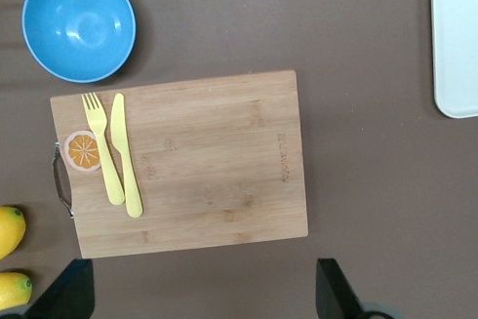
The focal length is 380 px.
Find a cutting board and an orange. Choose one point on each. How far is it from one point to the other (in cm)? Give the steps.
Cutting board: pixel (217, 141), depth: about 51.2 cm
Orange: pixel (82, 156), depth: about 51.1 cm
Gap in the image plane: about 18.4 cm
Depth gap = 51.2 - 51.1 = 0.1 cm
Straight-line distance = sqrt(gap in the image plane^2 + depth gap^2) = sqrt(18.4^2 + 0.1^2) = 18.4 cm
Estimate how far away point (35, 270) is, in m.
0.557
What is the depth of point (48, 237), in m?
0.548
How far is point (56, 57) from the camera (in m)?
0.466
